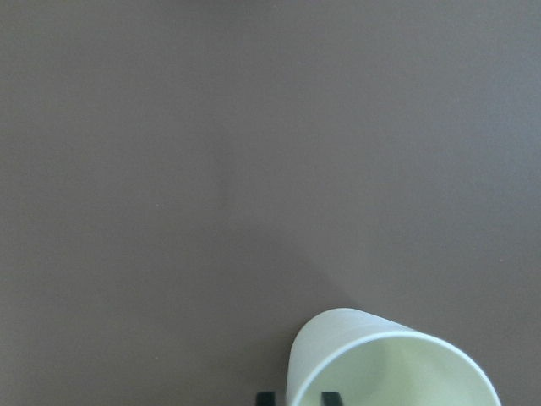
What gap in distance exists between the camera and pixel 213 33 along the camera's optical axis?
0.711ft

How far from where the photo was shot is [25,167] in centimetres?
20.8

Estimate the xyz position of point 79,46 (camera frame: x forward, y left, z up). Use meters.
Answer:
(0.212, 0.103, 0.086)

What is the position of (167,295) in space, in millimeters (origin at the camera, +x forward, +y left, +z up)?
(210, 55, -48)

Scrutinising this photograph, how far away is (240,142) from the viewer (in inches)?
8.49

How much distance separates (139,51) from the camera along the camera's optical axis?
0.214 m

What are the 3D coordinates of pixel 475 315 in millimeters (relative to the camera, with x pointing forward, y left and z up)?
(220, -115, -62)

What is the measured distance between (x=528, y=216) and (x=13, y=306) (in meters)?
0.287

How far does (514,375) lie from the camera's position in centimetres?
22.1

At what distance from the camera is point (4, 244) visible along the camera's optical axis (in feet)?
0.676

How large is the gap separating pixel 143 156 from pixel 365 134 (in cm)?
12.3

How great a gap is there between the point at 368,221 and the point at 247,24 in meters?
0.128

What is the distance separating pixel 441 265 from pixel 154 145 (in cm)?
17.2

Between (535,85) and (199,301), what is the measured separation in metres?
0.228

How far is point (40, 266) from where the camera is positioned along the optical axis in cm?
20.7

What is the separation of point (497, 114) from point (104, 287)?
23.9 centimetres

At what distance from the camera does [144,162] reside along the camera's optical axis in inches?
8.35

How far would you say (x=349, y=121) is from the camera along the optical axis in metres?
0.220
